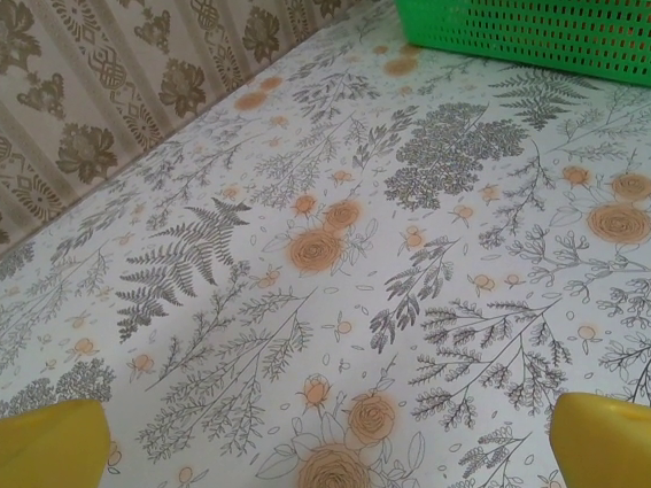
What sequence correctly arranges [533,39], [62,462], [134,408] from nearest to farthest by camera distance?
[62,462]
[134,408]
[533,39]

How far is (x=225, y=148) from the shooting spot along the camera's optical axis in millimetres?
484

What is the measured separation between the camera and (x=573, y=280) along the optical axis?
29.2cm

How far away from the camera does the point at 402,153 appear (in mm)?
416

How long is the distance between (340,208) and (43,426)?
1.047 feet

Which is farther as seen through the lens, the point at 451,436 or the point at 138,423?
the point at 138,423

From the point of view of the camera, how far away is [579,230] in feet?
1.04

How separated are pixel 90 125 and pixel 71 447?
490mm

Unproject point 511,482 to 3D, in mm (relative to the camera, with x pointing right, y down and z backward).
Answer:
(94, 121, -223)

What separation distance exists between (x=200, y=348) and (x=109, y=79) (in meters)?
0.34

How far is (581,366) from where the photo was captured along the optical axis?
10.00 inches

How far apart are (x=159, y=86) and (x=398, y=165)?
1.037 feet

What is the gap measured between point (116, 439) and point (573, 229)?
34.3 cm

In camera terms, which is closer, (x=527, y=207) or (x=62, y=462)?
(x=62, y=462)

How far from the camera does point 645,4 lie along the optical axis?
349 mm

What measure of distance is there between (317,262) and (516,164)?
0.19m

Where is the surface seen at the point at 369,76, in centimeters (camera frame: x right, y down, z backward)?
(5.0, -19.4, -52.2)

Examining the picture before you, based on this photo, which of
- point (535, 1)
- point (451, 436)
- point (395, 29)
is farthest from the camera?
point (395, 29)

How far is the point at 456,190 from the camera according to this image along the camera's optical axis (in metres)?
0.37

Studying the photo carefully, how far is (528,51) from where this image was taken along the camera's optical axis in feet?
1.47

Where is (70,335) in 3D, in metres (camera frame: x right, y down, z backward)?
(-0.203, 0.073, -0.349)

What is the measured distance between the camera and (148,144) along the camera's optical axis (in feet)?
1.80

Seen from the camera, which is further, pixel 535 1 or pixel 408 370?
pixel 535 1
